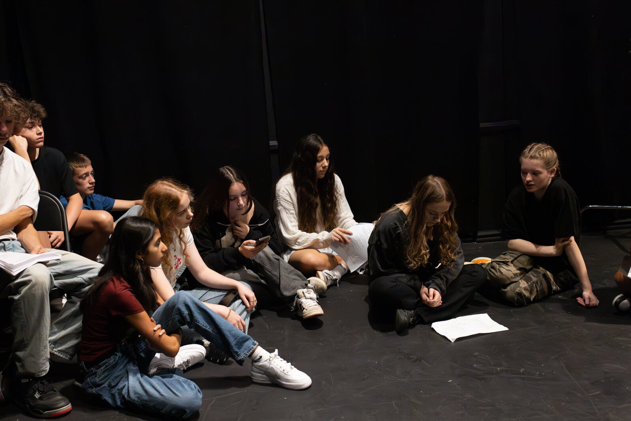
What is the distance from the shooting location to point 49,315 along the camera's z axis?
2.43 m

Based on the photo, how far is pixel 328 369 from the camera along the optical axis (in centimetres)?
267

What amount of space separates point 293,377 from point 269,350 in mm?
414

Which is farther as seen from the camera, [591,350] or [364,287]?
[364,287]

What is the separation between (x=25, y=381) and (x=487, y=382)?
191cm

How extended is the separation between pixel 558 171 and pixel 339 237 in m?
1.34

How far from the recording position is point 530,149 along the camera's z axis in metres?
3.22

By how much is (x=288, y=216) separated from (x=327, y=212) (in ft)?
0.88

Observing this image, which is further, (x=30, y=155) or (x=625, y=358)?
(x=30, y=155)

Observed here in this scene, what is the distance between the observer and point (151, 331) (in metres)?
2.33

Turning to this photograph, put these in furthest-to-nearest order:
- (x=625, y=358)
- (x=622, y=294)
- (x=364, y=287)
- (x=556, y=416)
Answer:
1. (x=364, y=287)
2. (x=622, y=294)
3. (x=625, y=358)
4. (x=556, y=416)

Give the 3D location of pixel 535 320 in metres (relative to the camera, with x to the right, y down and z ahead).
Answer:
(1.13, 0.57, 3.02)

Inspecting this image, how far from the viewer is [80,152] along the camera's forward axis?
4.02m

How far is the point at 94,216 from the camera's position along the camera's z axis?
135 inches

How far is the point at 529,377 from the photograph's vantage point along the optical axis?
248 centimetres

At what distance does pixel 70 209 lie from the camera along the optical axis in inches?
133

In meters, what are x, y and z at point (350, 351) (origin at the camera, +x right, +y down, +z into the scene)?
(0.17, 0.67, 2.82)

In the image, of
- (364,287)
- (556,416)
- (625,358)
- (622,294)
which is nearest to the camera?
(556,416)

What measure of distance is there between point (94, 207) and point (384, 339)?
78.2 inches

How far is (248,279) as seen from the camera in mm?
3339

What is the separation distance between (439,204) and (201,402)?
1.45 m

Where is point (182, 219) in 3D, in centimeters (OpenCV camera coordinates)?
(-65, 4, 290)

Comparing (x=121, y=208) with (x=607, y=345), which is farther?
(x=121, y=208)
